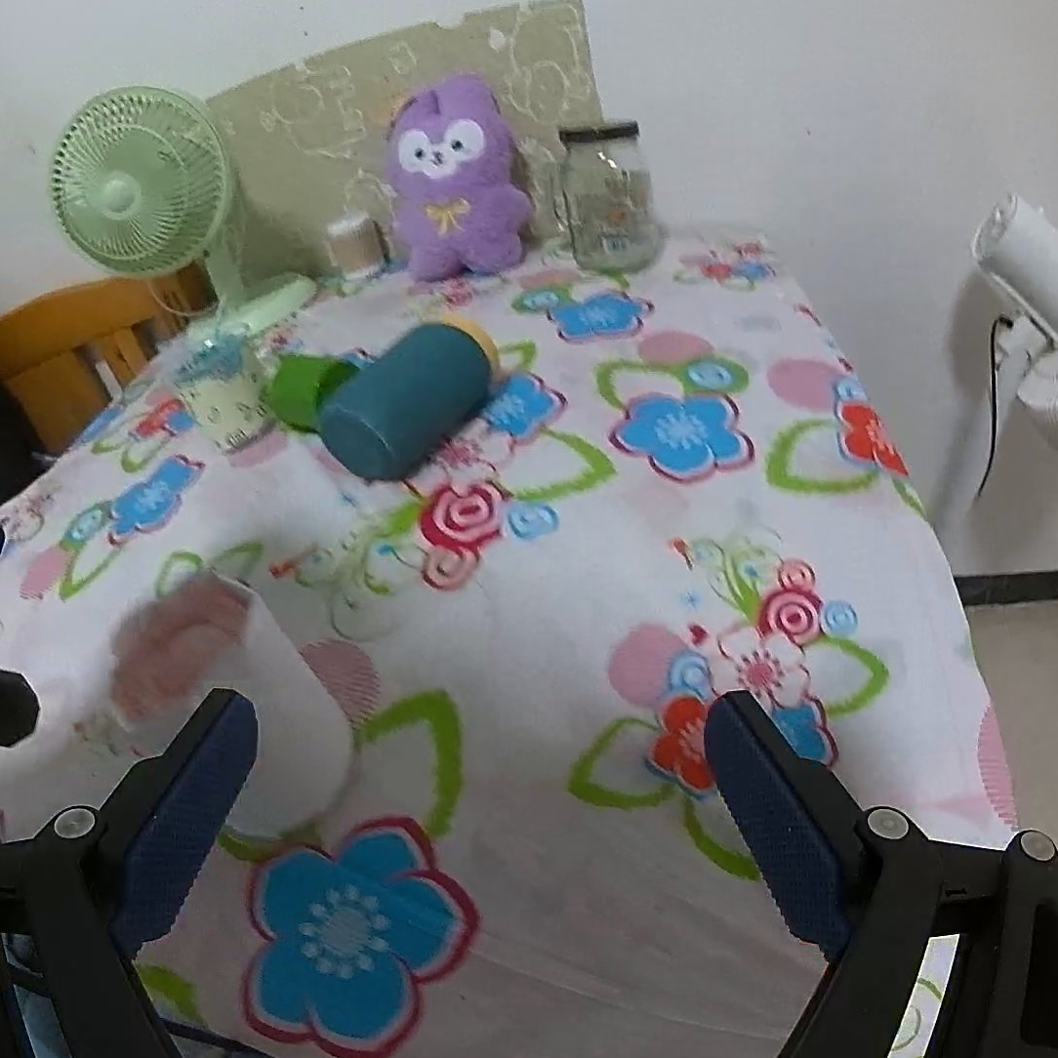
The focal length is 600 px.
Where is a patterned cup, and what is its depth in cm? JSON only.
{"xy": [221, 395], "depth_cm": 38.4}
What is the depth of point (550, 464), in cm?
32.3
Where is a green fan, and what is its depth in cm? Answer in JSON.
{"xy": [142, 181], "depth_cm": 43.5}
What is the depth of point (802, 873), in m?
0.067
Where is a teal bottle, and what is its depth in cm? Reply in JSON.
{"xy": [401, 405], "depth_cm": 32.3}
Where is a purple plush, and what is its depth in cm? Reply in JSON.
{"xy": [455, 181], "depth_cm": 51.5}
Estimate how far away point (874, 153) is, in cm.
46.1
